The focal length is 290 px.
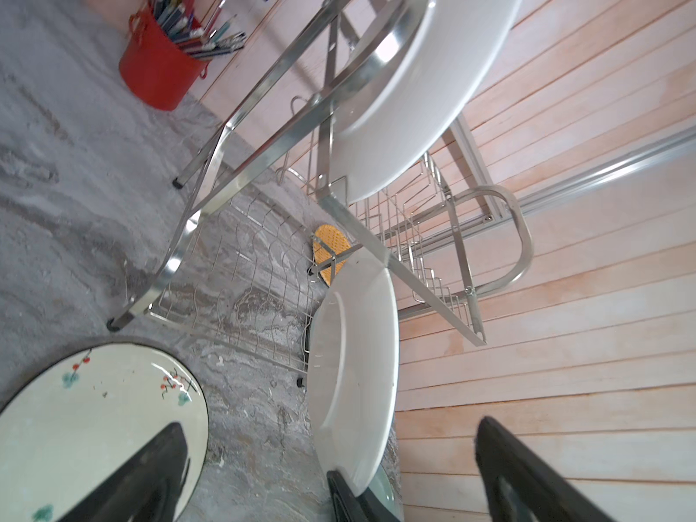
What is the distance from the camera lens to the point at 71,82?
0.377m

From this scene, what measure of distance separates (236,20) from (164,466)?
61.5cm

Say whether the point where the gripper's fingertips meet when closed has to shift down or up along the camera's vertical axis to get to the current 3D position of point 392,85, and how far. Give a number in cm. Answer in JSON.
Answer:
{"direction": "up", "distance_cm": 16.0}

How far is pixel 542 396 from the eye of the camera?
0.672 metres

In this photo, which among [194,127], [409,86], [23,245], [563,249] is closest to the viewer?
[409,86]

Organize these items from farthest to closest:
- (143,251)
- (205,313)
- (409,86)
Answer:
(205,313)
(143,251)
(409,86)

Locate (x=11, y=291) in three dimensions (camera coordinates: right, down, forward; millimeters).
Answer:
(-334, 28, 267)

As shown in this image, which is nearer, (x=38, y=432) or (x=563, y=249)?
(x=38, y=432)

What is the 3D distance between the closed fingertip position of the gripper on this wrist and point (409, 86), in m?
0.187

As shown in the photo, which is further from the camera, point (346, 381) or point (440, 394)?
point (440, 394)

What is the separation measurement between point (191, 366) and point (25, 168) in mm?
285

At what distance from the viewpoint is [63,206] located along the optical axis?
325mm

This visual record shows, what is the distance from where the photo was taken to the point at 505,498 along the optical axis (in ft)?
0.272

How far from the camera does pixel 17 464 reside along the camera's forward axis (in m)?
0.228

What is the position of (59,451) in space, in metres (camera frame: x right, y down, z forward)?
(-0.272, 0.168, 0.253)

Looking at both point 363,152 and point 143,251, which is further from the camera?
point 143,251

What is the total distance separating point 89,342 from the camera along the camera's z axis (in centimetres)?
30.3

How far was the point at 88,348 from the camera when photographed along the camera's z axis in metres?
0.287

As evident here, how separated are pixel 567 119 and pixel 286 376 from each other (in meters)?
0.775

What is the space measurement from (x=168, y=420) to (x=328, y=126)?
36.0 cm

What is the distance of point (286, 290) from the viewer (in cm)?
58.6

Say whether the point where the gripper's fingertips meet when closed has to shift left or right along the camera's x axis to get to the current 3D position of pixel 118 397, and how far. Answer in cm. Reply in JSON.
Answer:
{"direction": "left", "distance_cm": 24.6}

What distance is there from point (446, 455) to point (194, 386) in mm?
643

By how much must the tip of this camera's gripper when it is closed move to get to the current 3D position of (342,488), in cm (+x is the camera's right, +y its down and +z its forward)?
(0.3, 9.9, 11.3)

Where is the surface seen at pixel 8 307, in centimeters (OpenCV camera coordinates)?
(-33.1, 4.2, 26.2)

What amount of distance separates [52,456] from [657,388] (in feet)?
3.017

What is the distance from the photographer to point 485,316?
2.660ft
